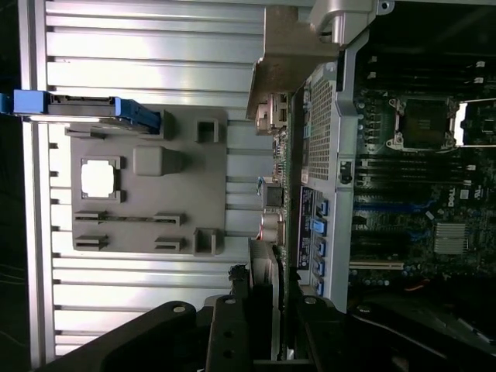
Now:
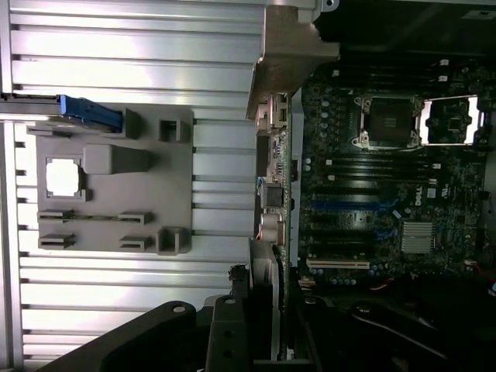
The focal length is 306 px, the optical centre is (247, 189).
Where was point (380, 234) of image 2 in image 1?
[413, 235]
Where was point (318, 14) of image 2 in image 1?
[373, 17]
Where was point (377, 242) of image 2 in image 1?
[411, 243]
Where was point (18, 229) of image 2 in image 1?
[52, 230]
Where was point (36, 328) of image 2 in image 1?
[68, 329]
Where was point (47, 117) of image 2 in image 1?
[98, 119]
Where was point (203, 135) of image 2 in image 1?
[236, 136]
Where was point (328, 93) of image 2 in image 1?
[364, 95]
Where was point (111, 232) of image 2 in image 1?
[145, 234]
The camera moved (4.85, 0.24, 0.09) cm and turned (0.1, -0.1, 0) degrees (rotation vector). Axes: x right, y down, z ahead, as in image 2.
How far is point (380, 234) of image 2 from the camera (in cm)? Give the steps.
In image 1: (413, 235)
Lens distortion: small
Without the rotation = (413, 235) rotated by (-0.1, 0.1, 0) degrees = (414, 236)
Shift in x = 414 - 380 = 34 px
Pixels from centre = 414 - 247 = 167 px
Depth = (focal length × move right - pixels from centre × move ahead) / shift = (306 × 4.85 - 167 × 0.09) / 34 = (1484.1 - 15.03) / 34 = 1469.07 / 34 = 43.2 cm
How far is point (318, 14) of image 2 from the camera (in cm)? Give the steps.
In image 1: (373, 17)
Lens distortion: small
Without the rotation = (373, 17) rotated by (-0.1, 0.1, 0) degrees = (374, 18)
Shift in x = 374 - 318 = 56 px
Pixels from centre = 374 - 247 = 127 px
Depth = (focal length × move right - pixels from centre × move ahead) / shift = (306 × 4.85 - 127 × 0.09) / 56 = (1484.1 - 11.43) / 56 = 1472.67 / 56 = 26.3 cm
